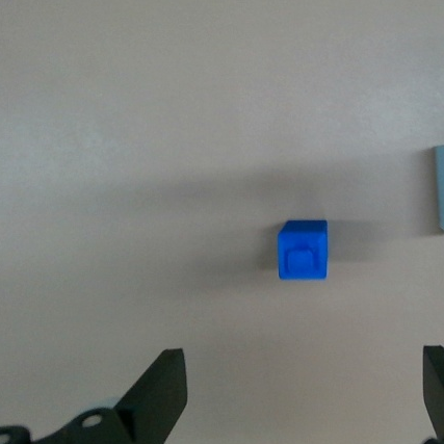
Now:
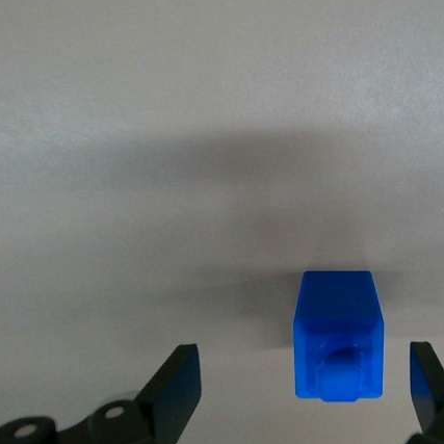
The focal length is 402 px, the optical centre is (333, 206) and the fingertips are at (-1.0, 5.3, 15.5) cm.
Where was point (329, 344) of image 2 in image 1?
[295, 245]
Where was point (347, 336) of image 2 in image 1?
[305, 239]
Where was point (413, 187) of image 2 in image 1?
[350, 169]
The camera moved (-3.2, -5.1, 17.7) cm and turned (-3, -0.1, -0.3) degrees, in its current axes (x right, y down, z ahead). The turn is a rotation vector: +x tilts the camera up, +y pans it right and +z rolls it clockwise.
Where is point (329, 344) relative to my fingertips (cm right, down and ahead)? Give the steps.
Match in image 1: (295, 245)
Lens distortion: small
With the camera's turn undone = (295, 245) rotated by (3, 0.1, 0.3) degrees = (296, 224)
Shift in y = 224 − 344 = -120 px
Pixels from centre = 224 − 206 = 18 px
Depth = (focal length × move down − pixels from centre × move ahead) / shift = (402 × (-5.1) − 18 × 17.7) / (-120) = (-2050.2 − 318.6) / (-120) = -2368.8 / (-120) = 19.7 cm
Right of the camera = (x − centre x) × depth / focal length = (329 − 333) × 19.7 / 402 = -0.2 cm
Down from the camera = (y − centre y) × depth / focal length = (344 − 206) × 19.7 / 402 = 6.8 cm
Offset = (right, down, depth) − fingertips = (-0.2, 6.8, 19.7) − (-1.0, 5.3, 15.5) = (0.8, 1.5, 4.2) cm
Between the fingers? no
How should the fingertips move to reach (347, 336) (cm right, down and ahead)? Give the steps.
Match in image 1: (305, 239)
Lens distortion: small
With the camera's turn undone = (305, 239) rotated by (3, 0.1, 0.3) degrees = (306, 218)
Shift in y = 218 − 336 = -118 px
Pixels from centre = 218 − 206 = 12 px
Depth = (focal length × move down − pixels from centre × move ahead) / shift = (402 × (-5.1) − 12 × 17.7) / (-118) = (-2050.2 − 212.4) / (-118) = -2262.6 / (-118) = 19.2 cm
Right of the camera = (x − centre x) × depth / focal length = (347 − 333) × 19.2 / 402 = 0.7 cm
Down from the camera = (y − centre y) × depth / focal length = (336 − 206) × 19.2 / 402 = 6.2 cm
Offset = (right, down, depth) − fingertips = (0.7, 6.2, 19.2) − (-1.0, 5.3, 15.5) = (1.7, 0.9, 3.7) cm
Between the fingers? no
